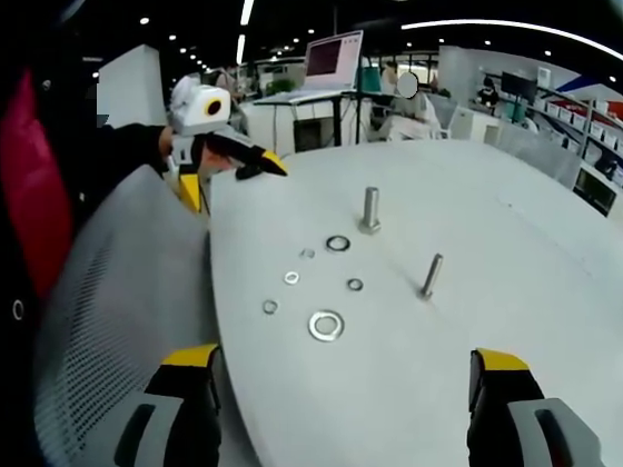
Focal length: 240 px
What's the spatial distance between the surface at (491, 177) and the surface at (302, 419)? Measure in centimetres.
70.4
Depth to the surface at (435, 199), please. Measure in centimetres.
40.5
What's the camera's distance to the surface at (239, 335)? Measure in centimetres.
21.6
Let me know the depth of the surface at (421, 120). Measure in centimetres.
183.8
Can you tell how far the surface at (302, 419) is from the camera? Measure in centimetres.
14.5
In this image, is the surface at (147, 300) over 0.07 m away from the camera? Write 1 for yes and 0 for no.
1
